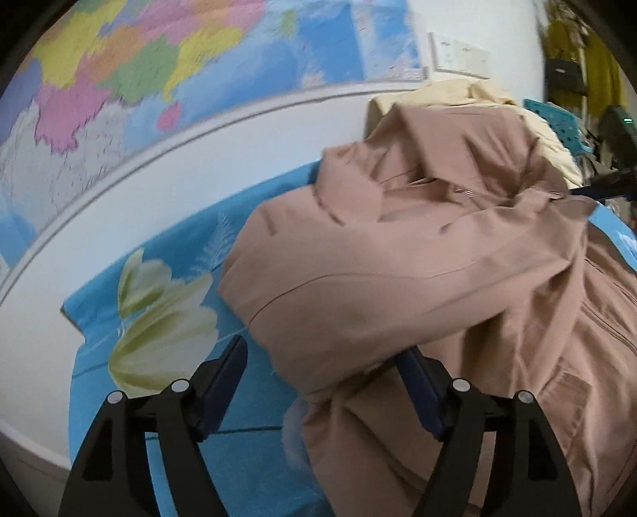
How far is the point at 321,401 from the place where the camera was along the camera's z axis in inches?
4.88

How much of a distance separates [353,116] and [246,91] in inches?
6.38

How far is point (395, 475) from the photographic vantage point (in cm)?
8.9

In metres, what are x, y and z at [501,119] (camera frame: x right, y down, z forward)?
(0.241, -0.206, 0.207)

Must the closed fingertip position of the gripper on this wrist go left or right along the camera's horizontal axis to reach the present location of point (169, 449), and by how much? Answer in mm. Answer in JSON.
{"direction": "left", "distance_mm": 40}

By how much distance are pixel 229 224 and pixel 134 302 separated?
0.567ft

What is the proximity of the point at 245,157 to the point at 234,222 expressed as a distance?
86mm

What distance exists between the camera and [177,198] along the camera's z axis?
260 millimetres

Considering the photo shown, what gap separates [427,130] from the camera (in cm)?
22.9

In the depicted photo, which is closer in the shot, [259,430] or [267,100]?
[259,430]

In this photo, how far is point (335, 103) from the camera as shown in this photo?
0.282m

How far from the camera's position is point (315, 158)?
0.322 meters

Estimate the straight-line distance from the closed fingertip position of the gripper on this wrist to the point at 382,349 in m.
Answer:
0.038

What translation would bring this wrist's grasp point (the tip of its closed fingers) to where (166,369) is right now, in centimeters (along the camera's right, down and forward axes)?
(-13.4, 4.8, 4.4)

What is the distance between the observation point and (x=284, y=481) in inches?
4.17

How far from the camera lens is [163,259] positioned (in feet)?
0.896

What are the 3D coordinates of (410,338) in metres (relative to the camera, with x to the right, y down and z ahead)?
(0.042, 0.029, 0.106)

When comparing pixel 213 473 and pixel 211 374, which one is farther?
pixel 213 473

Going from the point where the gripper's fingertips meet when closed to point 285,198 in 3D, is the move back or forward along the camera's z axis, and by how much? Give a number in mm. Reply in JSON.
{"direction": "forward", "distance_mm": 119}

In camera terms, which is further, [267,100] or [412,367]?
[267,100]

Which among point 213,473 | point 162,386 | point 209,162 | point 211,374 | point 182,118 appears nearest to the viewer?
point 211,374

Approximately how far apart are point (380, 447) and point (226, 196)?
310 millimetres

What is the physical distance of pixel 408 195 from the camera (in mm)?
258

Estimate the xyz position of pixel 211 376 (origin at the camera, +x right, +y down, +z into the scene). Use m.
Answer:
(-0.040, 0.038, 0.080)

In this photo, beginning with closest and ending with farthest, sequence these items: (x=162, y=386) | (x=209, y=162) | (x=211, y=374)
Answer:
1. (x=211, y=374)
2. (x=162, y=386)
3. (x=209, y=162)

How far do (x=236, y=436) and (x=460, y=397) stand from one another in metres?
0.139

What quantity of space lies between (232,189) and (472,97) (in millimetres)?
489
